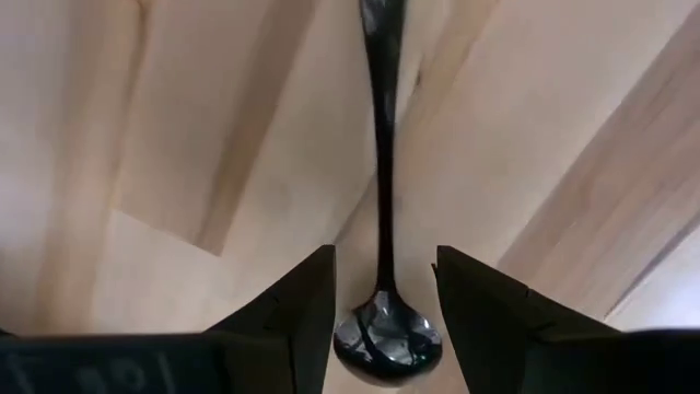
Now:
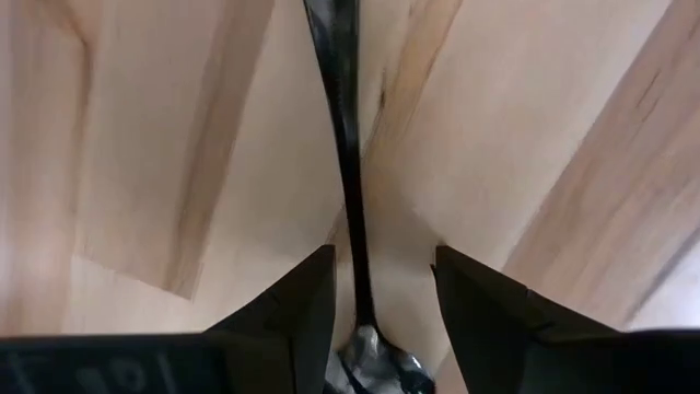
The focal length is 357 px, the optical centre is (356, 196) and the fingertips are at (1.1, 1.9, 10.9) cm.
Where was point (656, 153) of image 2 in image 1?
[661, 152]
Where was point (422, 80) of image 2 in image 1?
[457, 66]
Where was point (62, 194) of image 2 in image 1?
[107, 151]
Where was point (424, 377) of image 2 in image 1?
[429, 340]
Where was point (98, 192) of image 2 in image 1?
[141, 151]
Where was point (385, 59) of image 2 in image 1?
[425, 42]
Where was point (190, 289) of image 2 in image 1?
[220, 246]
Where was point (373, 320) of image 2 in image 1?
[391, 281]
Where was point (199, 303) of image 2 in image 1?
[227, 260]
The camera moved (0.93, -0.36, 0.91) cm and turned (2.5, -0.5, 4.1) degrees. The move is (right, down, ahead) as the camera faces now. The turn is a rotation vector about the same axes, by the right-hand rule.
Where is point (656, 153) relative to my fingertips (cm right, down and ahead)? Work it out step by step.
In image 1: (661, 152)
Lens distortion: small
Corrected for the turn = (661, 152) rotated by (-2.5, 0.5, -4.1) degrees = (661, 146)
Disparity in y = 146 − 153 = -7 px, too small to triangulate
Depth ≈ 9.1 cm
Right of the camera = (x − centre x) × depth ÷ focal length = (656 − 356) × 9.1 ÷ 357 = 7.6 cm
Down from the camera = (y − centre y) × depth ÷ focal length = (153 − 196) × 9.1 ÷ 357 = -1.1 cm
From the fingertips = (right, down, depth) − fingertips = (7.6, -1.1, 9.1) − (1.1, 1.9, 10.9) = (6.5, -3.0, -1.8) cm
Between the fingers? no
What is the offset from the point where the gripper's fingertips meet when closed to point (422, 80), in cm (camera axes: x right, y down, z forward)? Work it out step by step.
In image 1: (457, 66)
Lens distortion: small
Corrected for the turn = (457, 66) rotated by (-2.5, 0.5, -4.1) degrees = (450, 76)
Disparity in x = 450 − 422 = 28 px
Pixels from centre = 450 − 356 = 94 px
Depth = (focal length × move right − pixels from centre × move ahead) ÷ disparity = (357 × 0.93 − 94 × 0.91) ÷ 28 = (332.01 − 85.54) ÷ 28 = 246.47 ÷ 28 = 8.8 cm
Right of the camera = (x − centre x) × depth ÷ focal length = (422 − 356) × 8.8 ÷ 357 = 1.6 cm
Down from the camera = (y − centre y) × depth ÷ focal length = (80 − 196) × 8.8 ÷ 357 = -2.9 cm
From the fingertips = (right, down, depth) − fingertips = (1.6, -2.9, 8.8) − (1.1, 1.9, 10.9) = (0.5, -4.8, -2.1) cm
Between the fingers? no
